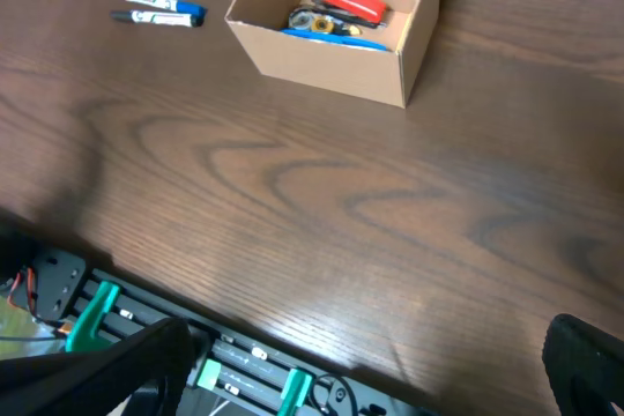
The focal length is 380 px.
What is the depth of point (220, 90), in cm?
47.8
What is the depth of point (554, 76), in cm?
41.8
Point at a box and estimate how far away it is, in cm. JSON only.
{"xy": [371, 74], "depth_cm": 38.7}
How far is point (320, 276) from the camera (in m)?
0.394
